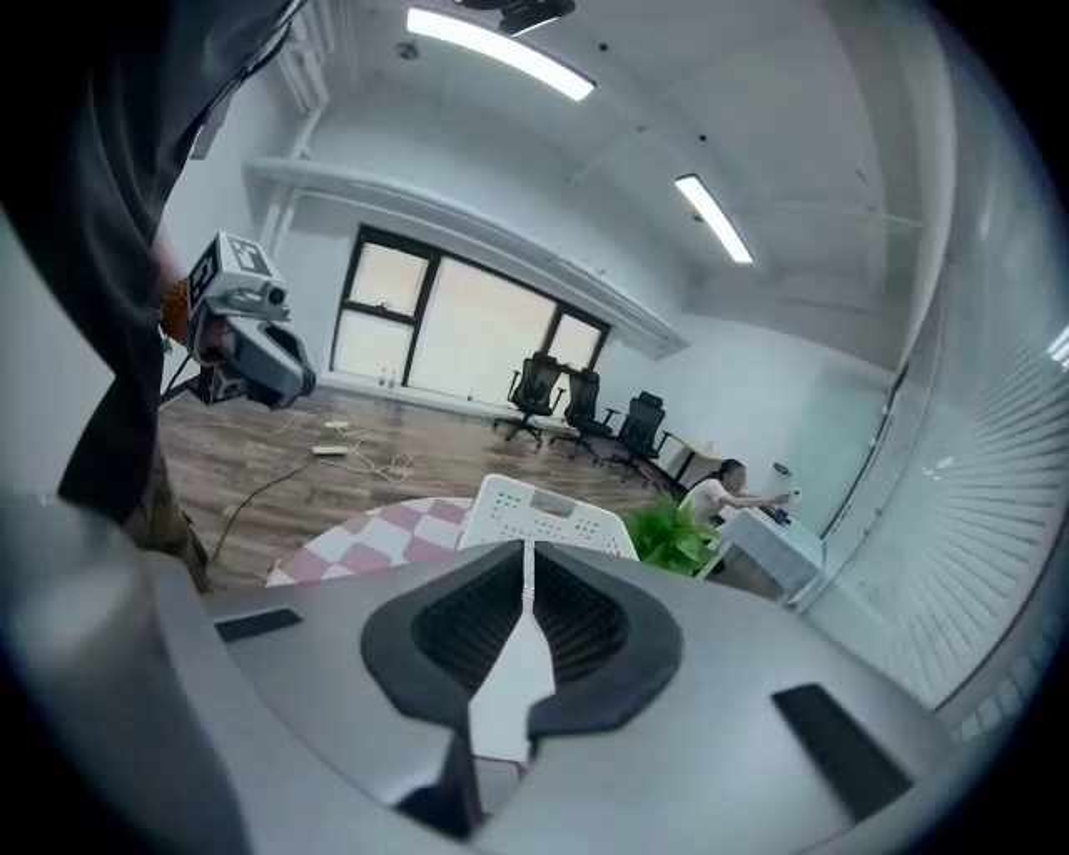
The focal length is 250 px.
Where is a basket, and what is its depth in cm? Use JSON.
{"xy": [543, 516], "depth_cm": 42.7}
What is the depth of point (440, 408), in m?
3.044
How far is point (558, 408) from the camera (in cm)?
368.1
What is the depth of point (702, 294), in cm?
335.2
